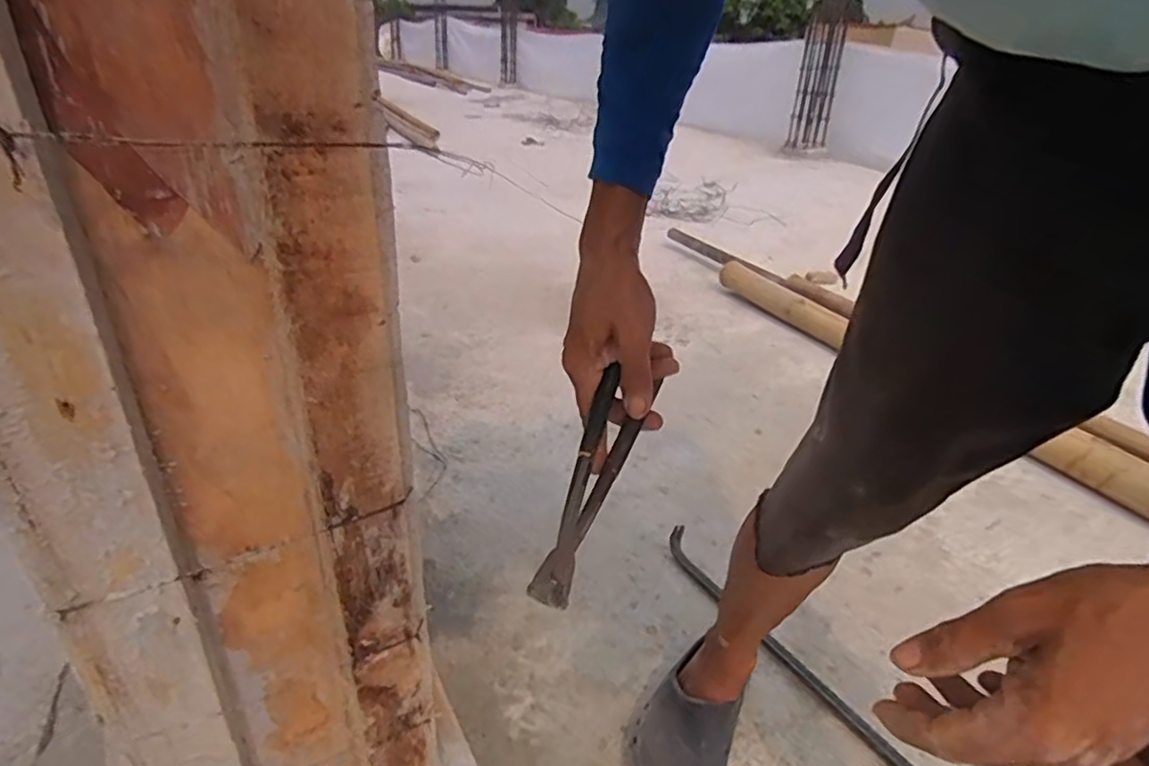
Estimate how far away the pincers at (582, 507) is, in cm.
47.0
